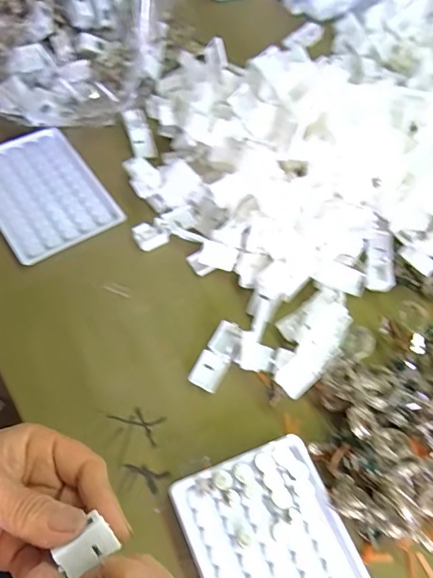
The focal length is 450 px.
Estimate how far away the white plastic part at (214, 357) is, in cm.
33.7
